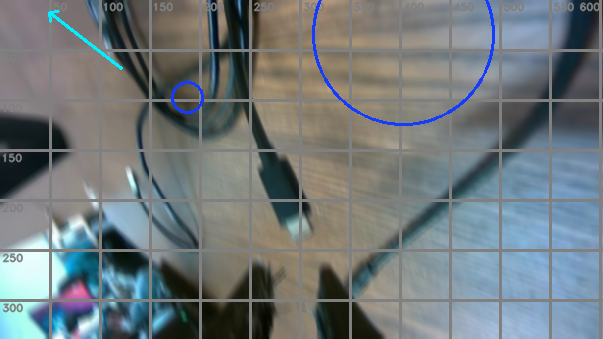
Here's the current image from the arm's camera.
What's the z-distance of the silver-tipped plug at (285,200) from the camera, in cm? 10.4 centimeters
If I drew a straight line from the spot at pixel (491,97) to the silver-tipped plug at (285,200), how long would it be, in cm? 7.0 centimeters
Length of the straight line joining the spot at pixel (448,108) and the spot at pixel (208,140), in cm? 16.9 centimeters
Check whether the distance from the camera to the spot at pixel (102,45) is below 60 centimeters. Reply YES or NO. YES
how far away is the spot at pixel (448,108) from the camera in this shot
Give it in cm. 9.9 centimeters
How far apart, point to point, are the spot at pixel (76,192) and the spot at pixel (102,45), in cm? 68.2 centimeters
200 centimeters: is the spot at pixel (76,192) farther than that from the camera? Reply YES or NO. NO
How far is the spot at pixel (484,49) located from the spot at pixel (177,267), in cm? 52.8 centimeters
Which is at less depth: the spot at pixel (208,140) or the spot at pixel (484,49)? The spot at pixel (484,49)
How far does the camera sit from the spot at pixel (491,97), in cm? 8.9 centimeters
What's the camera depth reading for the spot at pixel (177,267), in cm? 50.3 centimeters
